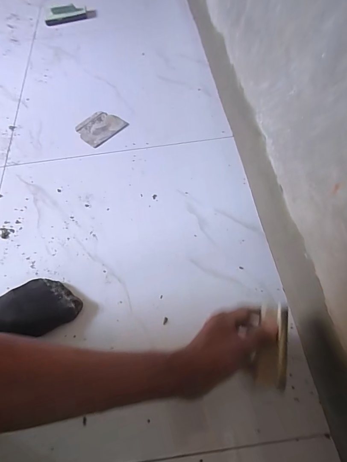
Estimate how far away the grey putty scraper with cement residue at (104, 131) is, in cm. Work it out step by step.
Endpoints: (82, 140), (117, 116)
Actual size ~ 10.8 cm
Size in pixels = sqrt((117 - 82)**2 + (140 - 116)**2) = 42 px
Focal length ~ 290 px
Depth = focal length * actual size / size in pixels = 290 * 10.8 / 42 = 74.6 cm
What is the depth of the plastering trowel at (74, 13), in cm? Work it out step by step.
Endpoints: (44, 19), (95, 10)
Actual size ~ 18.2 cm
Size in pixels = sqrt((95 - 44)**2 + (19 - 10)**2) = 52 px
Depth = focal length * actual size / size in pixels = 290 * 18.2 / 52 = 101.5 cm
